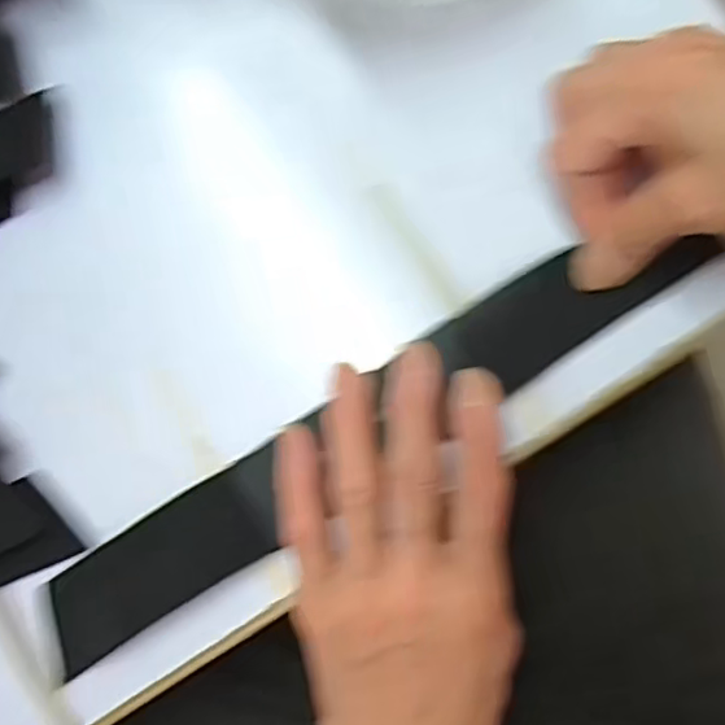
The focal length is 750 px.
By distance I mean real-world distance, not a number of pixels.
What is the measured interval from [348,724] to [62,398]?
0.172m

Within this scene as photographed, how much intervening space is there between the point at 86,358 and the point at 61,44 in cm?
14.2

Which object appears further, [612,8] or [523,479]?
[523,479]

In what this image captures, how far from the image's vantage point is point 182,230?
31.9 cm

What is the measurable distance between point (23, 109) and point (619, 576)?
35.7cm

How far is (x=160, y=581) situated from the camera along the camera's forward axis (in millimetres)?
300

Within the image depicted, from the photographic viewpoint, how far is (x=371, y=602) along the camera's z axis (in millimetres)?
268

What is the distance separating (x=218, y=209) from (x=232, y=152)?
26 mm

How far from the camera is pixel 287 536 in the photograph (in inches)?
11.18

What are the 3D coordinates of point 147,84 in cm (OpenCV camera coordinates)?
(-9.5, -12.2, 33.3)

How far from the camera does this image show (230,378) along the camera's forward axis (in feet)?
1.035

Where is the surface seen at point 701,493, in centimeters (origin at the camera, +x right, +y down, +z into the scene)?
(16.9, 6.6, 37.0)

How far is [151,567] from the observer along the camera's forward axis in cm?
30.1

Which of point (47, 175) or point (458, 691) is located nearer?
point (458, 691)

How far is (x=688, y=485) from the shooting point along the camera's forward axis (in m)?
0.372

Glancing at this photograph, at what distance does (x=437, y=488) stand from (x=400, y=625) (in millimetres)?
50

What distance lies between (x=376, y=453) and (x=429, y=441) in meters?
0.020

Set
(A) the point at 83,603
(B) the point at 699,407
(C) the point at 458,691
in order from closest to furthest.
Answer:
1. (C) the point at 458,691
2. (A) the point at 83,603
3. (B) the point at 699,407

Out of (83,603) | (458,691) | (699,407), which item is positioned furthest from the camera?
(699,407)

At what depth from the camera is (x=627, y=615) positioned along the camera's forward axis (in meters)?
0.370

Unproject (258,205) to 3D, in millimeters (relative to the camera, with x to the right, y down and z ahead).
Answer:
(-44, -67, 321)

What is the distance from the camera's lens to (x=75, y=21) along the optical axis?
1.110 ft
